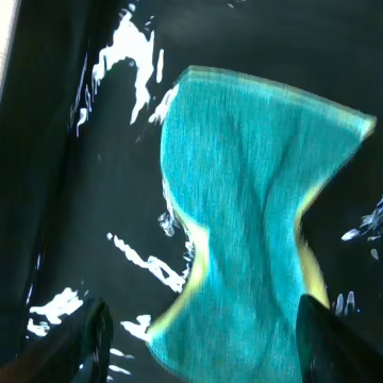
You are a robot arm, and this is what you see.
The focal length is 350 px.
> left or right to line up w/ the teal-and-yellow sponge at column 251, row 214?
Right.
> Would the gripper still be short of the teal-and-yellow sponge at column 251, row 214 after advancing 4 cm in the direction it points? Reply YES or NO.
NO.
